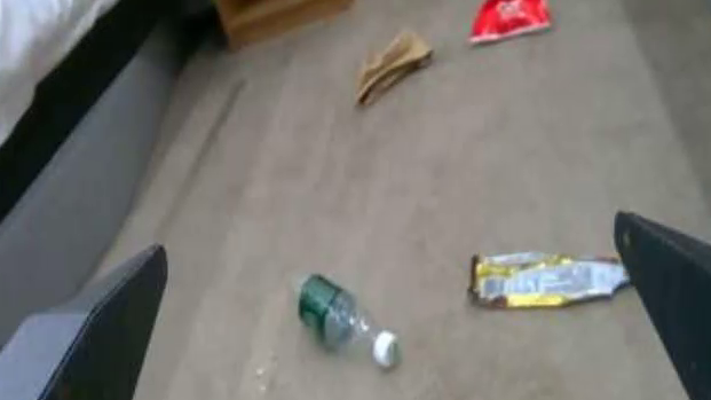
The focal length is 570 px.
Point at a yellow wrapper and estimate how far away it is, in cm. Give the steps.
Position in the image: (543, 281)
Opposite edges: (549, 255), (549, 307)
Span in the image = 307 - 255 = 52 px
True span ≈ 6.3 cm
Depth = focal length * true span / span in the image = 570 * 6.3 / 52 = 69.1 cm
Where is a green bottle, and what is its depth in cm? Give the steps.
Position in the image: (337, 319)
Opposite edges: (300, 285), (388, 368)
Span in the image = sqrt((388 - 300)^2 + (368 - 285)^2) = 121 px
True span ≈ 15.0 cm
Depth = focal length * true span / span in the image = 570 * 15.0 / 121 = 70.7 cm
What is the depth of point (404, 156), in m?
1.040
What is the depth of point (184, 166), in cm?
135.5
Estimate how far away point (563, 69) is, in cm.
103.6
